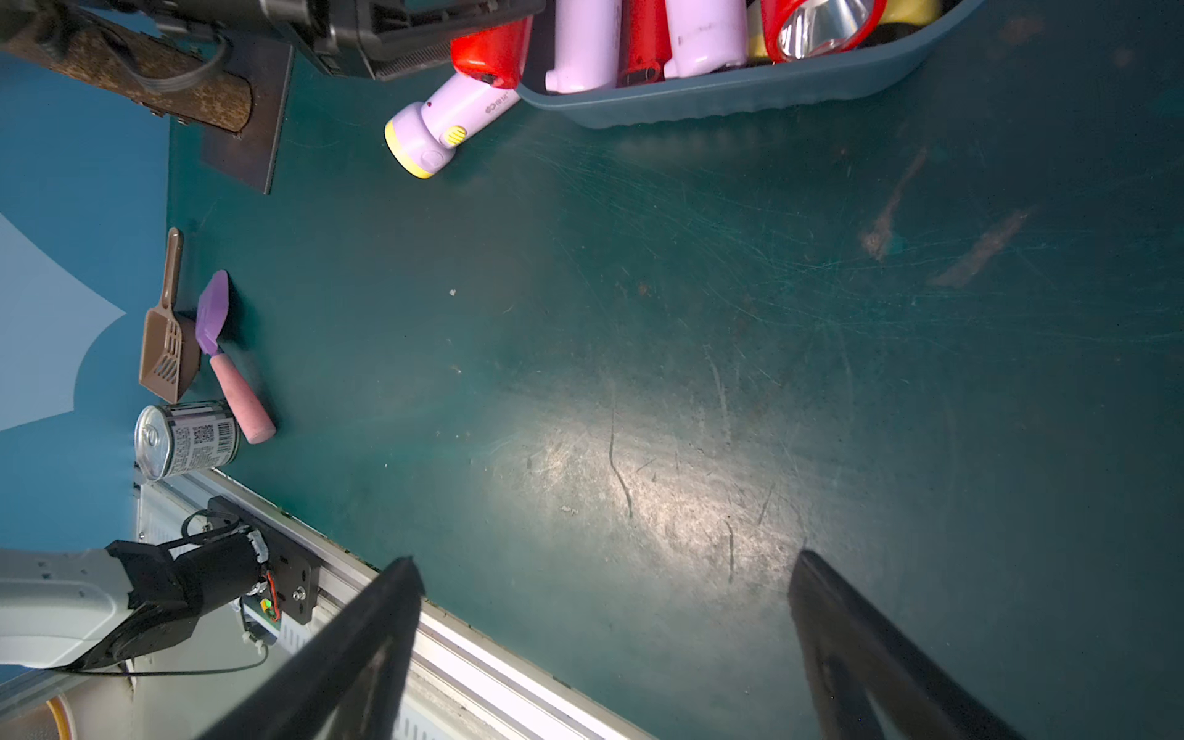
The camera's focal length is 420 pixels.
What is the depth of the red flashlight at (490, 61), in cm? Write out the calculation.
True size ≈ 3.8 cm
Edges: (459, 72), (527, 50)
Apparent size = √((527 - 459)² + (72 - 50)²) = 71 px
Depth = focal length × true size / apparent size = 420 × 3.8 / 71 = 22.5 cm
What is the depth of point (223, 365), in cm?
45.5
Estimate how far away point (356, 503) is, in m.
0.410
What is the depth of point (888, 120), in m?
0.224
